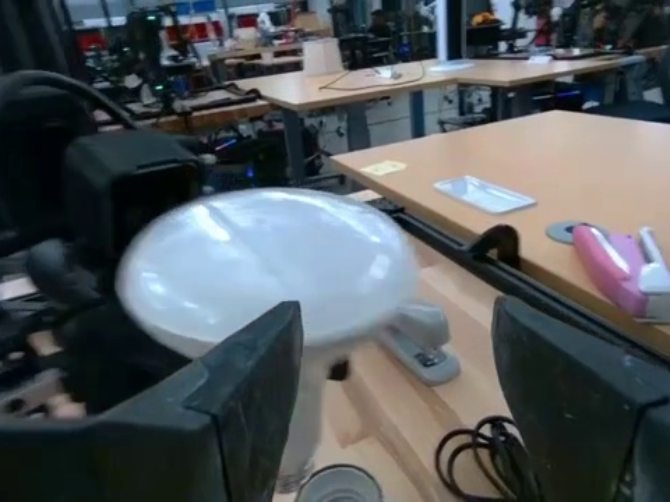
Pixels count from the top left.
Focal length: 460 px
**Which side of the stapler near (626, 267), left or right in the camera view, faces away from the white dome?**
right

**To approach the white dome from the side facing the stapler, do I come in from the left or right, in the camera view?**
right

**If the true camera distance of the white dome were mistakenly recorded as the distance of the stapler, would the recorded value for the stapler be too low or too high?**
too low

